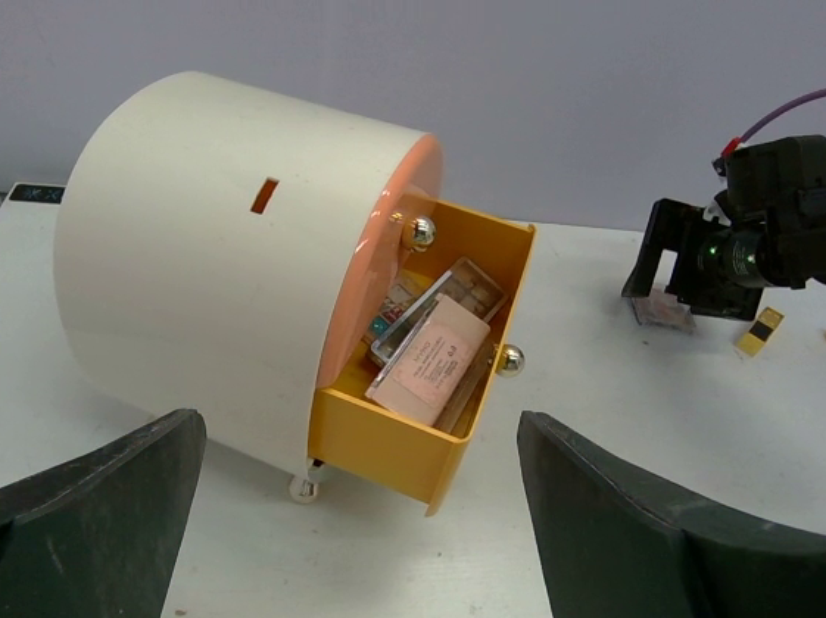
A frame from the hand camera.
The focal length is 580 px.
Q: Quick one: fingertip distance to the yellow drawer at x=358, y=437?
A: ~175 mm.
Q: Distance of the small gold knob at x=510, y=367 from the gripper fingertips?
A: ~254 mm.
